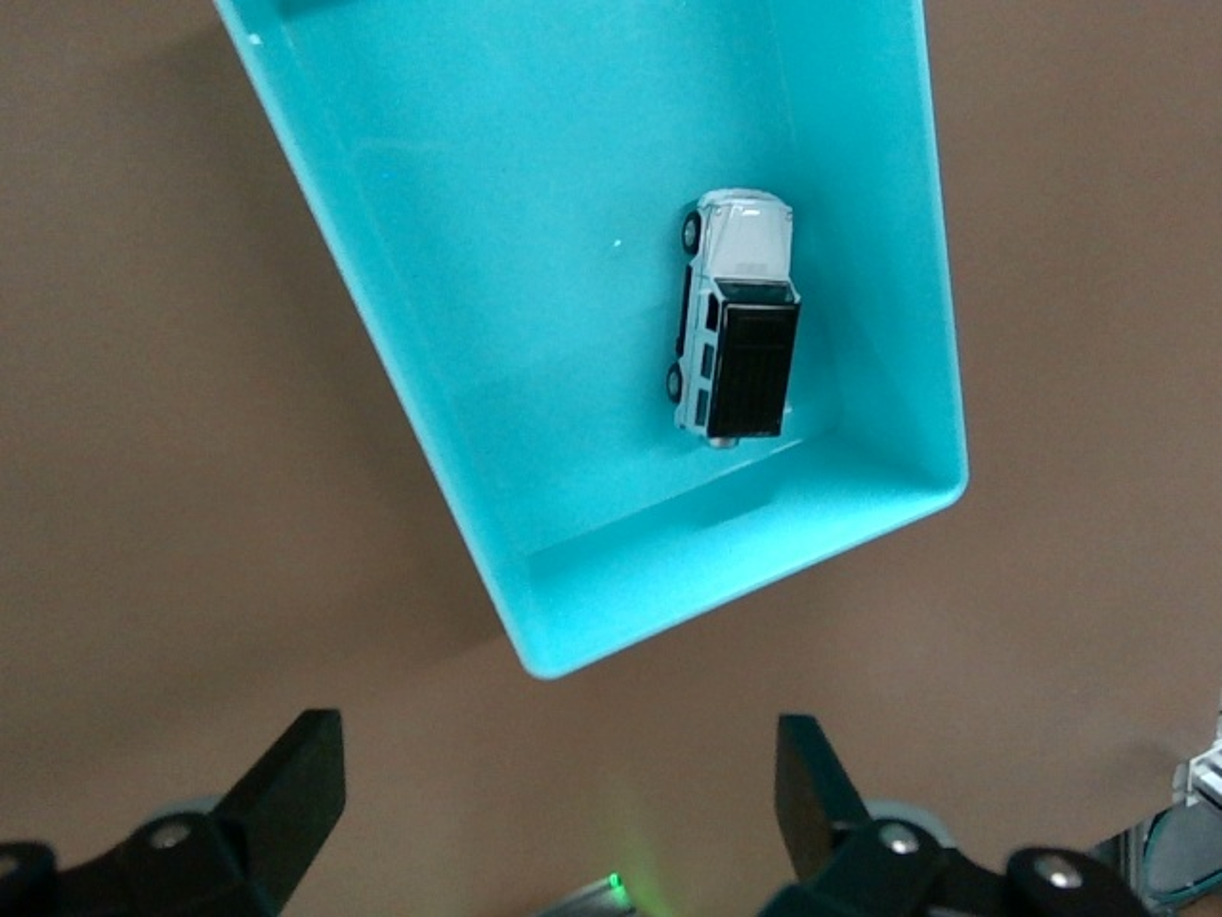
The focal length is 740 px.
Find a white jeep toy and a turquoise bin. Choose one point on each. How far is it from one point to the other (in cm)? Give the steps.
White jeep toy: pixel (728, 381), depth: about 37.2 cm
Turquoise bin: pixel (503, 157), depth: about 35.4 cm
Gap in the image plane: about 15.3 cm
Depth gap = 37.2 - 35.4 = 1.8 cm
Total distance = sqrt(gap in the image plane^2 + depth gap^2) = sqrt(15.3^2 + 1.8^2) = 15.4 cm
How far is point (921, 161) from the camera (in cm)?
31.0
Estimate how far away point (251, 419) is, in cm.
36.6
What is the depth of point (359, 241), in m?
0.302
